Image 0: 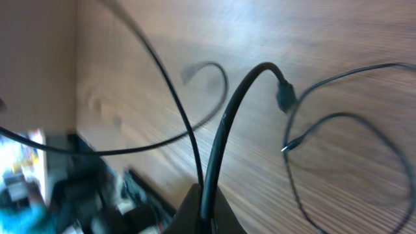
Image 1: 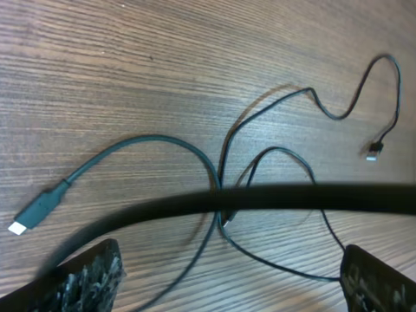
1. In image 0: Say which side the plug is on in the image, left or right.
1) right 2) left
1)
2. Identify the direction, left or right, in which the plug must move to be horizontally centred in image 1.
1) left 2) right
2)
